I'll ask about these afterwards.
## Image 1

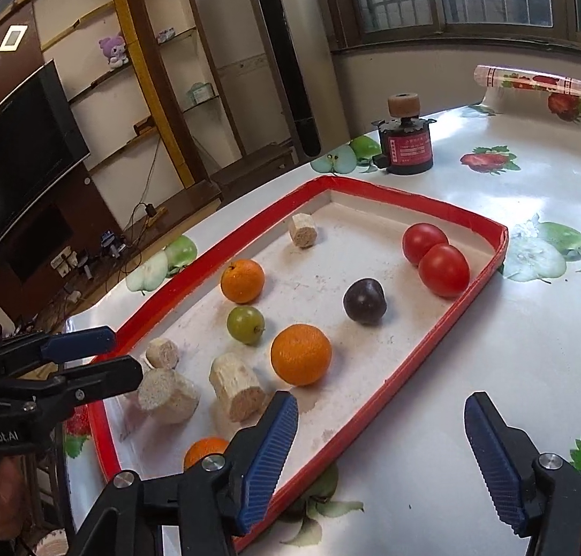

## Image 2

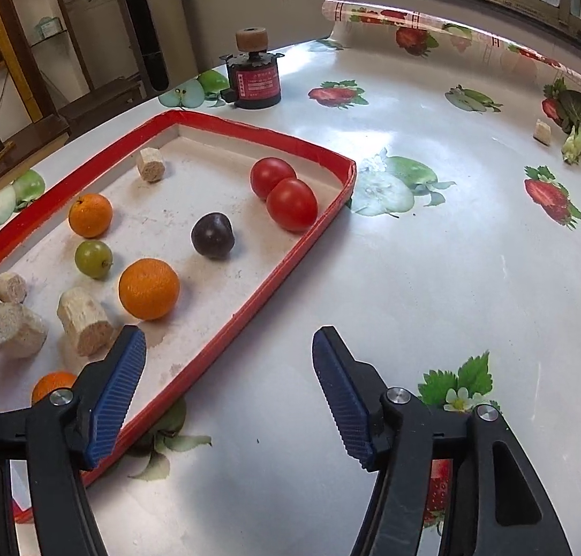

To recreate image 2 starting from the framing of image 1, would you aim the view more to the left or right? right
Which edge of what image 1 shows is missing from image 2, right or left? left
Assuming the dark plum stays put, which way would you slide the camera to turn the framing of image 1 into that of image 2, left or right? right
